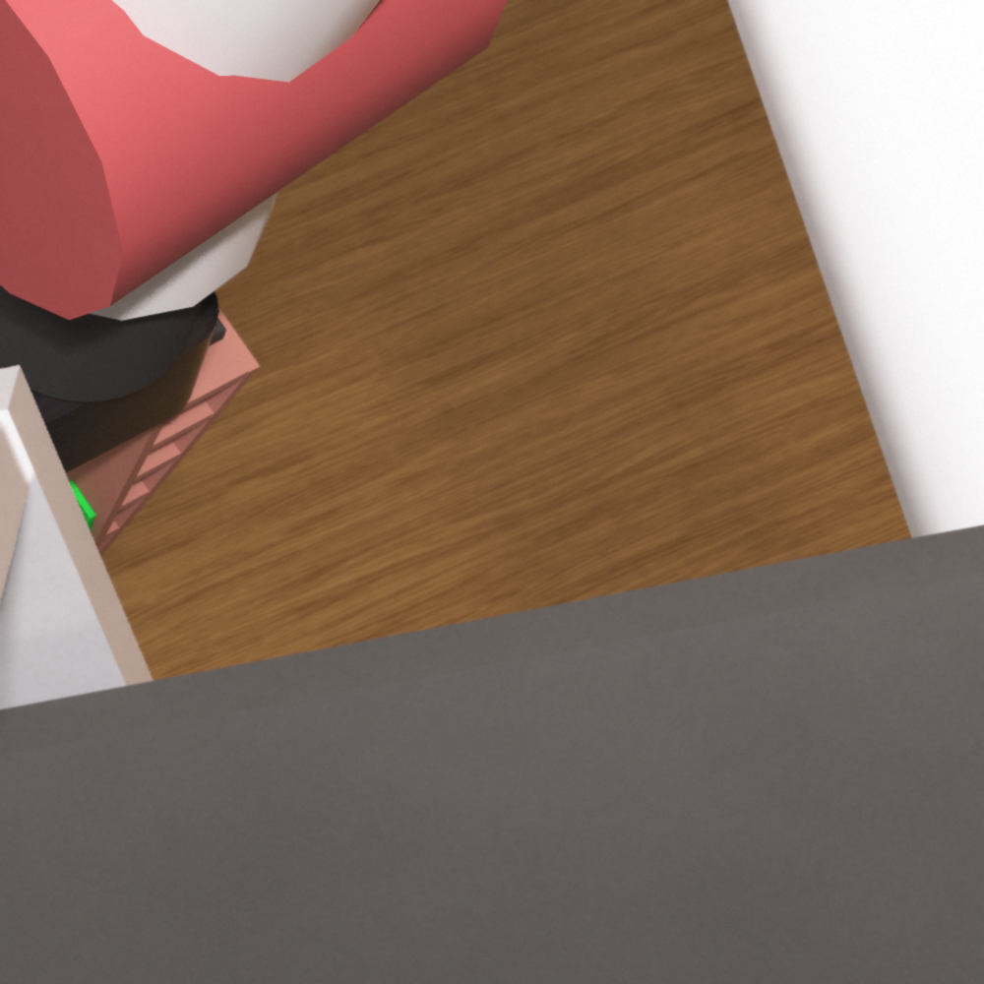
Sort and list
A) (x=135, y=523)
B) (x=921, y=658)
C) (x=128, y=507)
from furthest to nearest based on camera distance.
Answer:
1. (x=135, y=523)
2. (x=128, y=507)
3. (x=921, y=658)

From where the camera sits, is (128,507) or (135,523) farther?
(135,523)

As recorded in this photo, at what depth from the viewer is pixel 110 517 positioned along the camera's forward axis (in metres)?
0.76

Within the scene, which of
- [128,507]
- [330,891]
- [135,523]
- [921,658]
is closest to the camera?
[921,658]

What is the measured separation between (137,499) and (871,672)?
476mm

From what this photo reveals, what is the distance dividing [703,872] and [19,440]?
0.09m

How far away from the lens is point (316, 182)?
275.2 cm

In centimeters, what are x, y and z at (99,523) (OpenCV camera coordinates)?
(-10.3, 0.8, 76.3)

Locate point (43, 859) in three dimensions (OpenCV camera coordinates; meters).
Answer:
(-0.049, 0.041, 0.319)

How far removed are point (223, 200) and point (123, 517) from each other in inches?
10.82

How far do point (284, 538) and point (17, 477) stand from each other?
1997 mm

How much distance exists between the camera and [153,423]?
2.222 ft

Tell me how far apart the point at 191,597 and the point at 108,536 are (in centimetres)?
149.3

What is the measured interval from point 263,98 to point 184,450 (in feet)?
0.82

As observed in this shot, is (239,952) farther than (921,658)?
Yes

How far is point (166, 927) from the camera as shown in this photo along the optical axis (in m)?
0.33

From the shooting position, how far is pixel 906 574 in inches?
11.65

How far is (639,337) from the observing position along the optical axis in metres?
2.40

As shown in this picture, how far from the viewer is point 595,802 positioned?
1.025 ft

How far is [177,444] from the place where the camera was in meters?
0.74

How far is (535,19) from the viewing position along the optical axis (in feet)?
9.54

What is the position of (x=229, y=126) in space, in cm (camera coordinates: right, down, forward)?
(-4.5, -6.3, 49.6)

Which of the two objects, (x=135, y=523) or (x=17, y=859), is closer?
(x=17, y=859)
